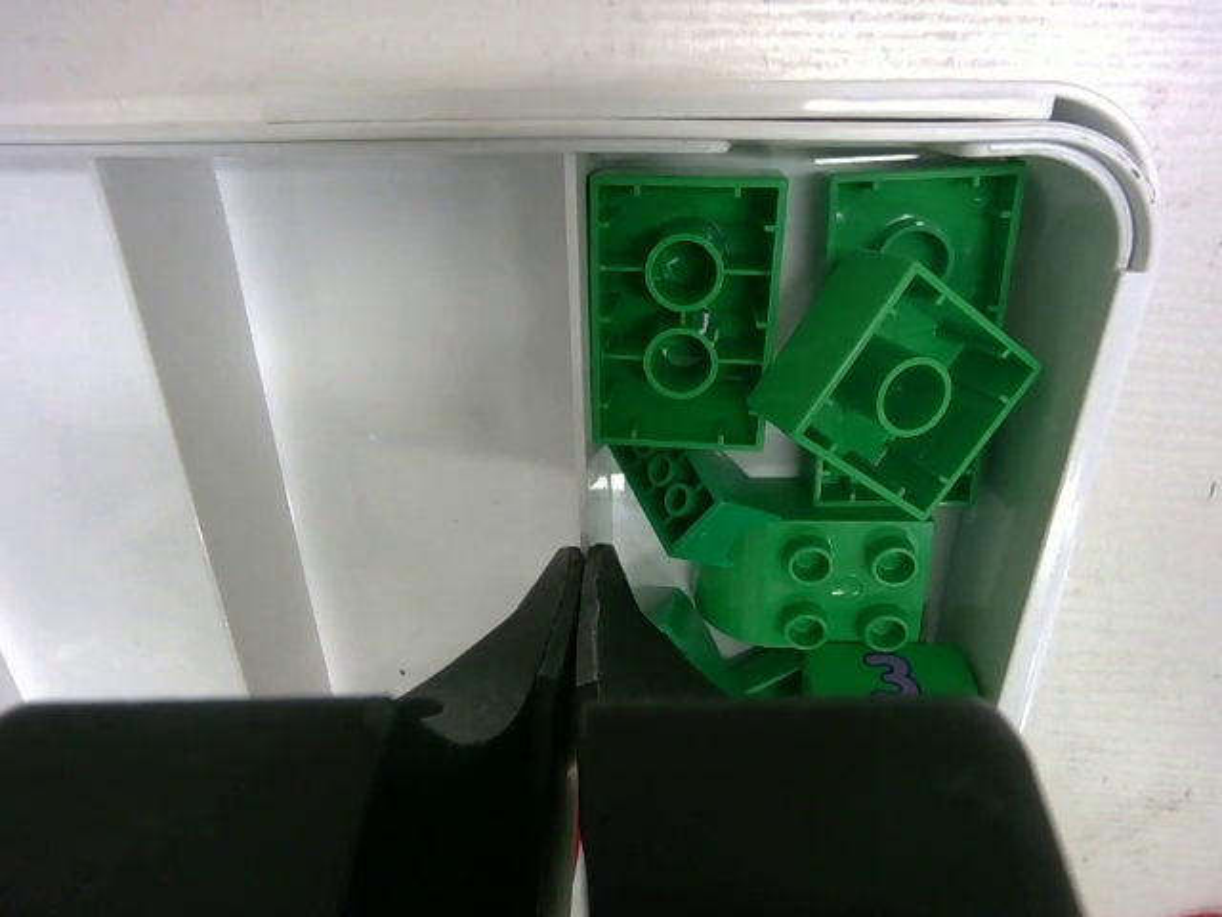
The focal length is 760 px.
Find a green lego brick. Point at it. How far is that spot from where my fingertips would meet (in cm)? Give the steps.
Where the fingertips would meet: pixel (588, 561), depth ≈ 14.9 cm
Green lego brick: pixel (684, 247), depth ≈ 12.4 cm
Forward = object depth - fingertip depth = 12.4 - 14.9 = -2.5 cm
Right of the fingertips ≈ 1.7 cm
Down from the fingertips ≈ -5.5 cm
Straight-line distance = √(forward² + right² + down²) = √((-2.5)² + 1.7² + (-5.5)²) = 6.3 cm
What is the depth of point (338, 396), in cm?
17.1
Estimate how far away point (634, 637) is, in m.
0.096
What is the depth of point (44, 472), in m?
0.189
